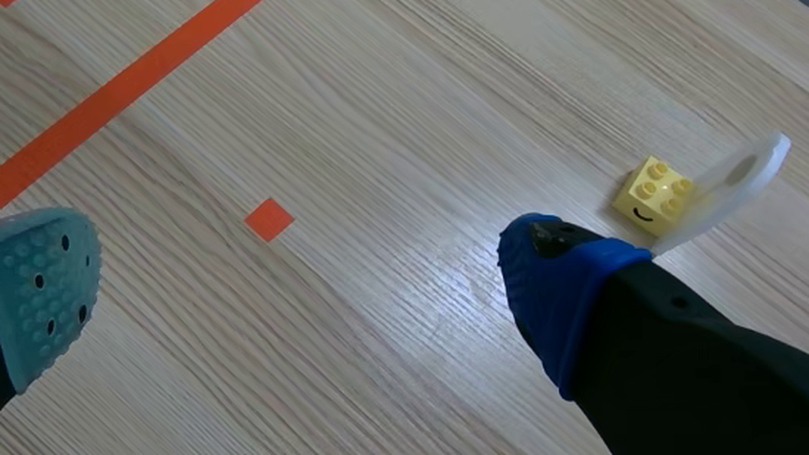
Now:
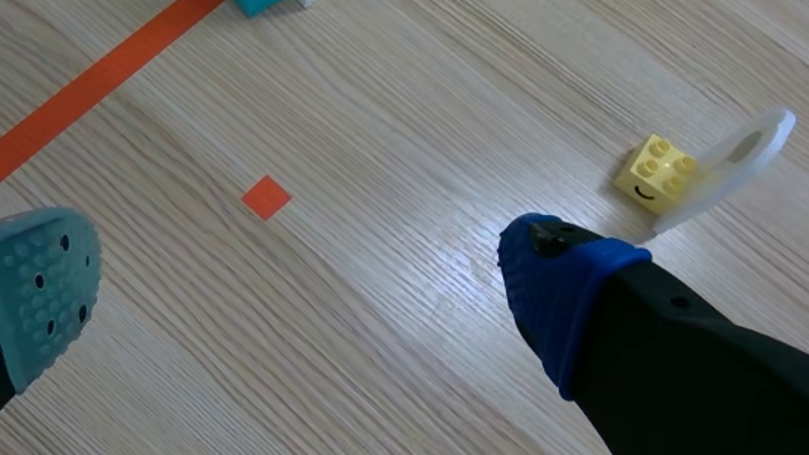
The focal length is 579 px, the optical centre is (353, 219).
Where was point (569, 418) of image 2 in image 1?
[570, 438]
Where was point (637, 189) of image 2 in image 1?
[636, 211]
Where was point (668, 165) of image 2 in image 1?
[666, 187]
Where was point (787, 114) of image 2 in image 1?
[782, 137]
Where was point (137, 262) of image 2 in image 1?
[141, 283]
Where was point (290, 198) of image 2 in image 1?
[293, 219]
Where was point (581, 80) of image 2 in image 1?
[579, 103]
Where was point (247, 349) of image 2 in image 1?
[250, 370]
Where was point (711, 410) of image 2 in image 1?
on the gripper
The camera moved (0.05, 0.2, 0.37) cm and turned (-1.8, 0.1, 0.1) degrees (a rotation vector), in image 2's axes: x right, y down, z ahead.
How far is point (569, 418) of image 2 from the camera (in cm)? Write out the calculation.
Match in image 1: (570, 438)
Lens distortion: small
Corrected for the turn = (570, 438) rotated by (1.8, -0.1, -0.1) degrees = (567, 417)
Disparity in x = 567 - 569 = -2 px, too small to triangulate
Estimated depth ≈ 29.8 cm
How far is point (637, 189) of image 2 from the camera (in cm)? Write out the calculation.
Match in image 1: (636, 211)
Lens distortion: small
Corrected for the turn = (636, 211) rotated by (1.8, -0.1, -0.1) degrees = (635, 192)
Disparity in y = 192 - 189 = 3 px, too small to triangulate
Estimated depth ≈ 34.0 cm
